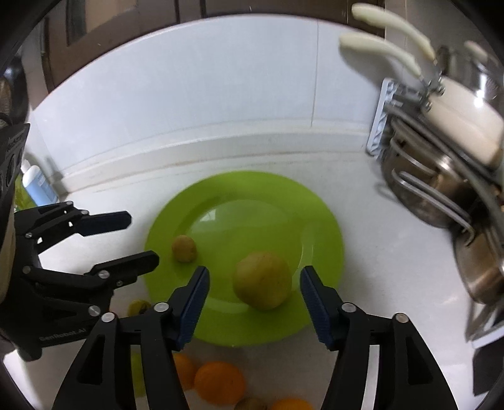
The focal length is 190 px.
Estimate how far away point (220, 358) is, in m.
0.138
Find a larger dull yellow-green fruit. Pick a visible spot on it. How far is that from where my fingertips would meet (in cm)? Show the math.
Where the fingertips would meet: pixel (256, 270), depth ≈ 12.9 cm
Larger dull yellow-green fruit: pixel (262, 280), depth ≈ 14.0 cm
Ahead = object depth - fingertip depth = 14.0 - 12.9 = 1.1 cm
Right of the fingertips ≈ 0.5 cm
Down from the fingertips ≈ 1.1 cm
Total distance = √(ahead² + right² + down²) = √(1.1² + 0.5² + 1.1²) = 1.6 cm
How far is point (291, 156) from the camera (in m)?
0.327
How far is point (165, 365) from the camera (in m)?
0.043
